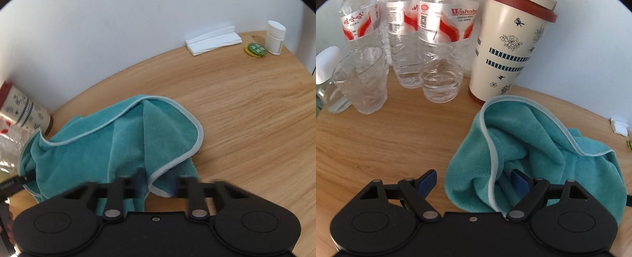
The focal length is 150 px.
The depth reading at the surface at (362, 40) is 13 cm.
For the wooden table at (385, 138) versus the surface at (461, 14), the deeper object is the wooden table at (385, 138).
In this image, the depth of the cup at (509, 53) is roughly 15 cm.
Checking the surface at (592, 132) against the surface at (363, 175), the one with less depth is the surface at (363, 175).
